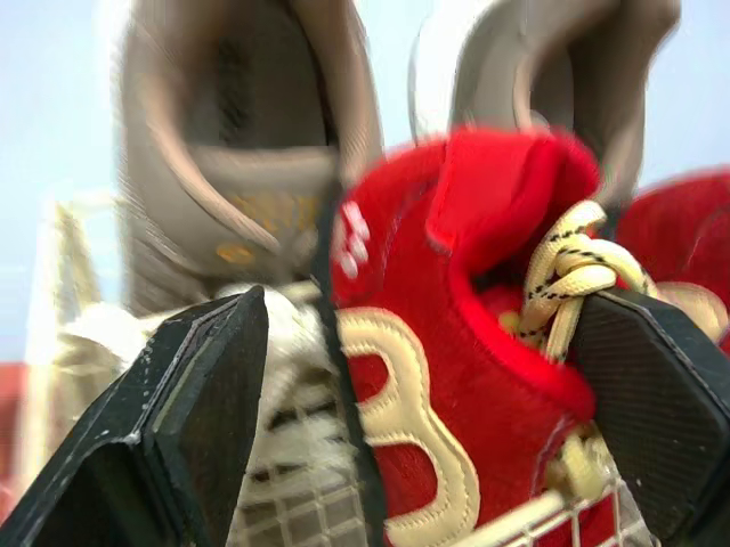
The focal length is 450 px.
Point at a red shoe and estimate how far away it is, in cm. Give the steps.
Position in the image: (468, 413)
Edge pixels: (458, 133), (483, 523)
Size in pixels = sqrt((483 - 458)**2 + (523 - 133)**2) = 391 px
Actual size ~ 8.5 cm
Distance from the camera = focal length * actual size / size in pixels = 450 * 8.5 / 391 = 9.8 cm
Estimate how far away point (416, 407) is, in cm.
10.3
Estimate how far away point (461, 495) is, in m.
0.099
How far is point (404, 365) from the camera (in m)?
0.104
